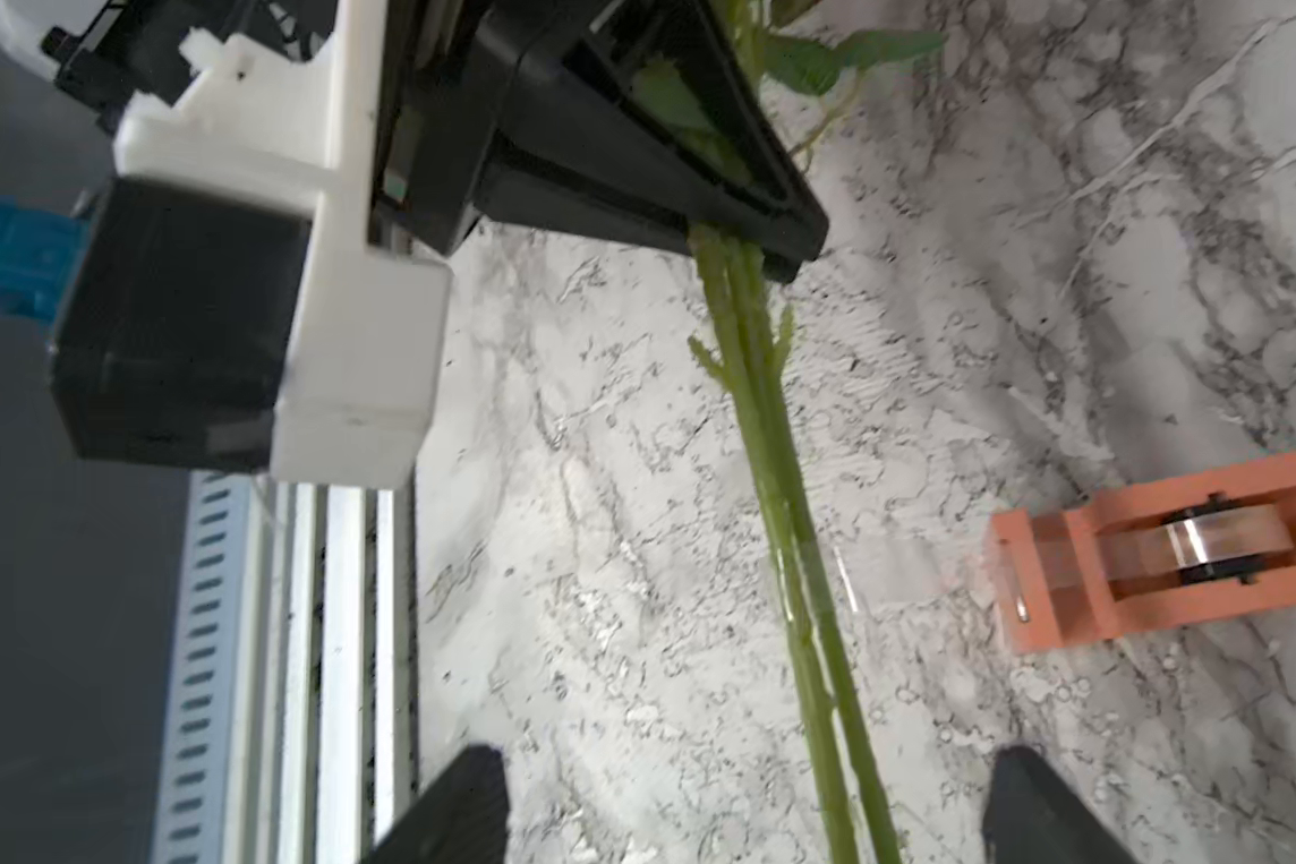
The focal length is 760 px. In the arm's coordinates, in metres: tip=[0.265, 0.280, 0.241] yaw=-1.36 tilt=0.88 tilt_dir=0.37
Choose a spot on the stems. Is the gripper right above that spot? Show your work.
Stems: at (785, 507)
Spot straight below the gripper: (818, 764)
Error right in the image ~ -0.005 m
Error up in the image ~ 0.048 m
Image right, in the arm's axes = (cos(yaw), sin(yaw)) = (cos(-1.36), sin(-1.36)) = (0.209, -0.978)
Image up, in the arm's axes = (-sin(yaw), cos(yaw)) = (0.978, 0.209)
Move = error right * image right + error up * image up = -0.005 * (0.209, -0.978) + 0.048 * (0.978, 0.209) = (0.046, 0.015) m
Goal = tip + move = (0.265, 0.280) + (0.046, 0.015) = (0.311, 0.295) m
Length of the move = sqrt(0.046**2 + 0.015**2) = 0.048 m
Lined up (within 0.02 m)? 0.048 >= 0.02, so no
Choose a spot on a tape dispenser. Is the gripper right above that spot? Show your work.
Tape dispenser: at (1209, 564)
Spot straight below the gripper: (818, 764)
Error right in the image ~ 0.118 m
Error up in the image ~ 0.051 m
Image right, in the arm's axes = (cos(yaw), sin(yaw)) = (cos(-1.36), sin(-1.36)) = (0.209, -0.978)
Image up, in the arm's axes = (-sin(yaw), cos(yaw)) = (0.978, 0.209)
Move = error right * image right + error up * image up = 0.118 * (0.209, -0.978) + 0.051 * (0.978, 0.209) = (0.075, -0.105) m
Goal = tip + move = (0.265, 0.280) + (0.075, -0.105) = (0.340, 0.175) m
Length of the move = sqrt(0.075**2 + (-0.105)**2) = 0.129 m
Lined up (within 0.02 m)? 0.129 >= 0.02, so no
